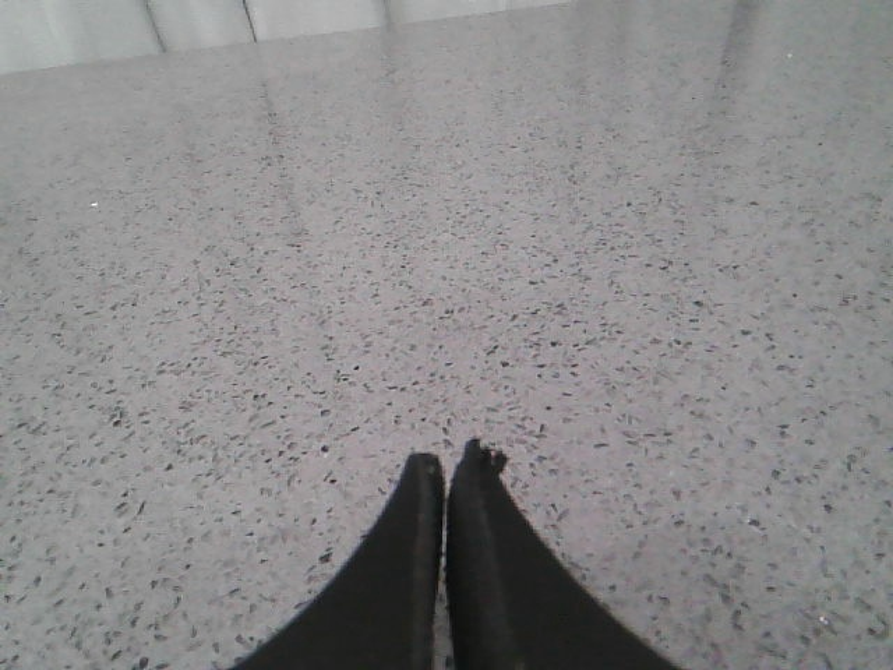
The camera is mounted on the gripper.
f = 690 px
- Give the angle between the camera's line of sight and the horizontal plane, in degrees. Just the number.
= 38
